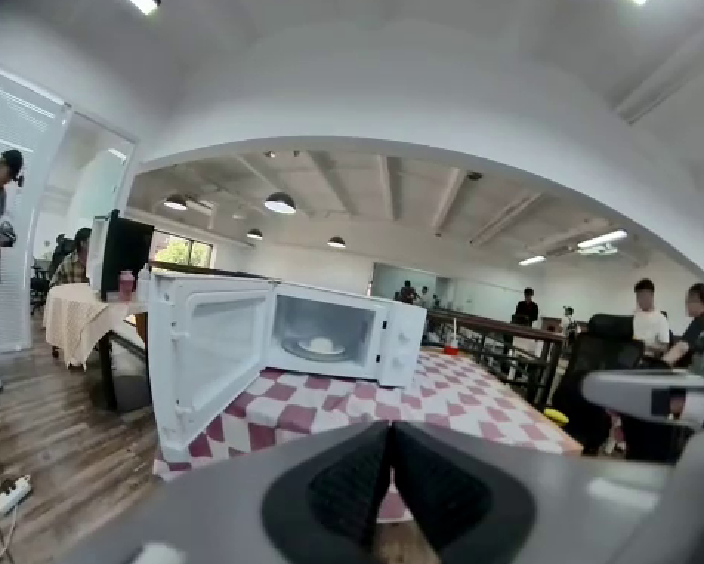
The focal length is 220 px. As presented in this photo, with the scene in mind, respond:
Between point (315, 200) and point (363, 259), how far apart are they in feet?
6.37

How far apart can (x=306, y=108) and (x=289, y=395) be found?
7.014 ft

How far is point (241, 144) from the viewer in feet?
6.09

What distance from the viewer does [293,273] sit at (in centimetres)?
577.4

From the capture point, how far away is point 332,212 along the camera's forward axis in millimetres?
5692

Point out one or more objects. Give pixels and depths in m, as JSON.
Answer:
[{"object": "dish", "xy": [321, 347], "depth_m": 0.690}]

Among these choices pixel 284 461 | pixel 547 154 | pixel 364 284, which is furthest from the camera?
pixel 364 284

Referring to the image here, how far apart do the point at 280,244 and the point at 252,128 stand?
4.24m

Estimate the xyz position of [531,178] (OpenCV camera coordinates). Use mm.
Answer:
(1376, -874, 1374)

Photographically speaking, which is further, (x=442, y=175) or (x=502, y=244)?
(x=502, y=244)

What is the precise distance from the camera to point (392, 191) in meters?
5.05

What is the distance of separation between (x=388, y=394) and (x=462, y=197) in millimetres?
4769

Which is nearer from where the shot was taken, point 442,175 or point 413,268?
point 442,175

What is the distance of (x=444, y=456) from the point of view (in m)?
0.06

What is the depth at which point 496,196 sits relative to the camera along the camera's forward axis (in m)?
3.77

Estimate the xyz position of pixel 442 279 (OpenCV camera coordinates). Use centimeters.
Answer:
(222.2, -10.4, 519.5)

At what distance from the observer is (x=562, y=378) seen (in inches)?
39.59

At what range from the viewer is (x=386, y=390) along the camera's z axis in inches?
23.46
